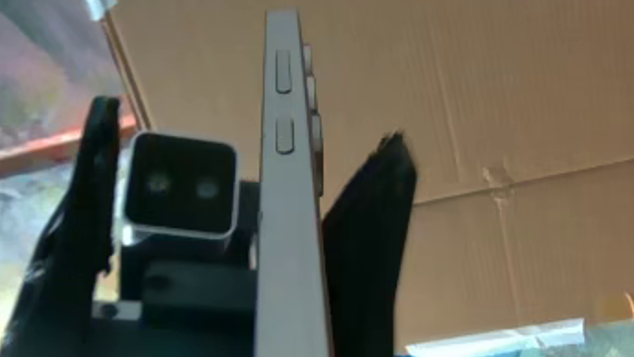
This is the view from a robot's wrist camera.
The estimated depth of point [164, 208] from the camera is 8.1 in.
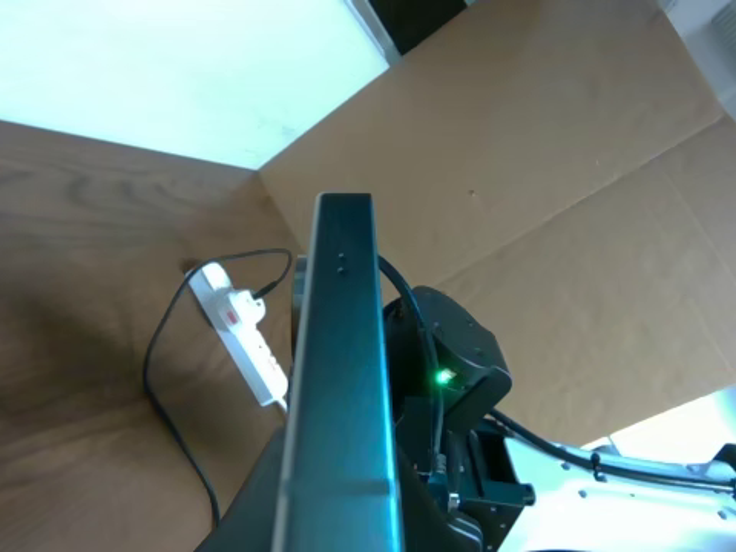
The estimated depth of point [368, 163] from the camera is 41.1 in.
